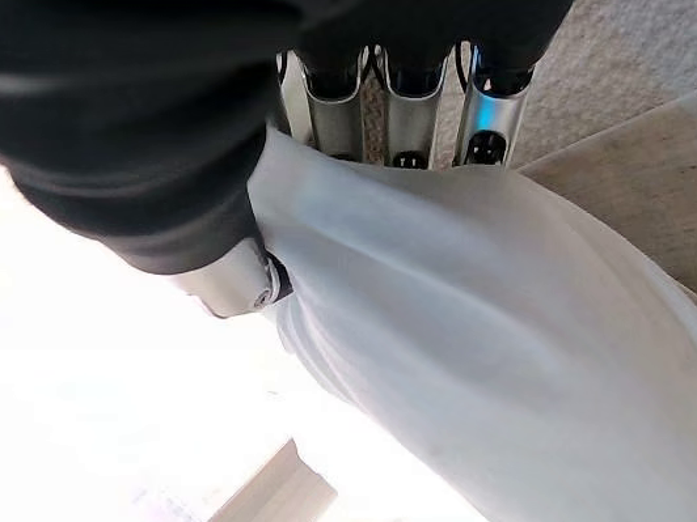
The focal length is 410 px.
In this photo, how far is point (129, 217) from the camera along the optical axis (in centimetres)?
7.0

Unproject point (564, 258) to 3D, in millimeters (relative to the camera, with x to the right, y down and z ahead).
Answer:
(56, -1, 108)

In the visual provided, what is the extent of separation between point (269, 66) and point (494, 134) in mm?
72

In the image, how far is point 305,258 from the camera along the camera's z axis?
0.324 feet

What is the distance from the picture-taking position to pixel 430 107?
0.374 ft

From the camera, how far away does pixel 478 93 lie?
10.8 centimetres

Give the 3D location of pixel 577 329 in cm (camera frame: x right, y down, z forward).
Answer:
(5.9, 1.8, 10.6)

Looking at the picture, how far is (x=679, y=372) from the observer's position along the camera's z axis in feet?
0.38

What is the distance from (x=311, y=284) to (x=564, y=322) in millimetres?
65

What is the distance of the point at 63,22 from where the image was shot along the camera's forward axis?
0.145 feet

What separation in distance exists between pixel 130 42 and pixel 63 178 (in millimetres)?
23

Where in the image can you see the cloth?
(499,344)

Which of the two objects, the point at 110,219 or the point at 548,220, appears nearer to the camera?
the point at 110,219

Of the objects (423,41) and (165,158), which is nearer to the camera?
(165,158)

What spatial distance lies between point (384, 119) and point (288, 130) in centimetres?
2.9

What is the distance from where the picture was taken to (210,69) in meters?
0.06

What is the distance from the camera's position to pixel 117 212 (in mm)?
70
